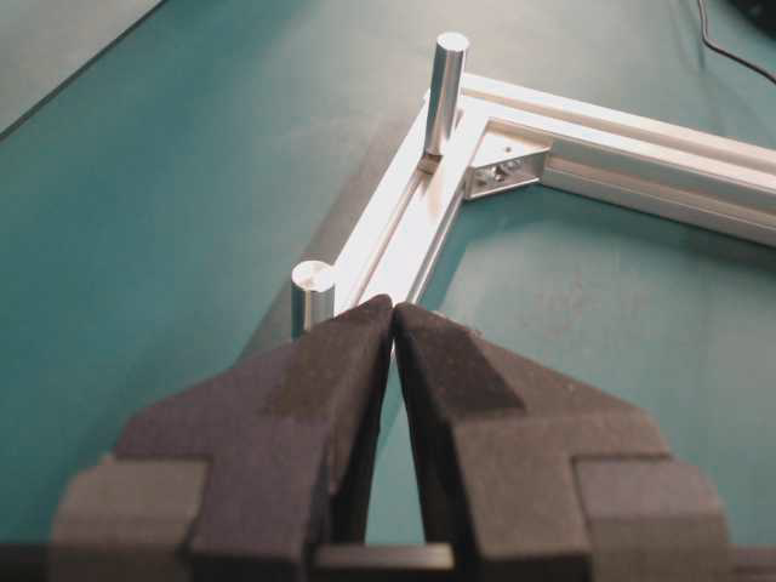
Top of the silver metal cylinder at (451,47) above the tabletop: 0.068 metres.
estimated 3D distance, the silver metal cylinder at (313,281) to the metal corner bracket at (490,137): 0.187 metres.
